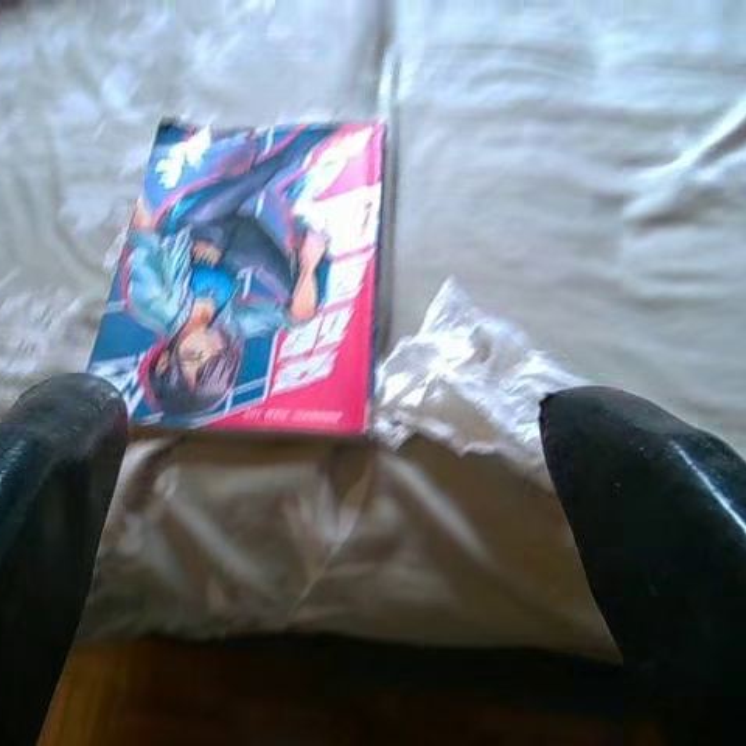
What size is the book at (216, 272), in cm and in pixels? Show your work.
Real span: about 15.1 cm
Opposite edges: (119, 268), (376, 280)
Apparent span = sqrt((376 - 119)^2 + (280 - 268)^2) = 257 px
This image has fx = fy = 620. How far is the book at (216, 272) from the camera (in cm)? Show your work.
Distance from the camera = focal length * real span / apparent span = 620 * 15.1 / 257 = 36.4 cm
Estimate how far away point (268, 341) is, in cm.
33.5
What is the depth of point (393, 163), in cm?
40.1
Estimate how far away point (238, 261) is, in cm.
35.9
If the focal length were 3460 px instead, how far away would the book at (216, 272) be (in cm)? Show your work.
Distance from the camera = focal length * real span / apparent span = 3460 * 15.1 / 257 = 203.3 cm
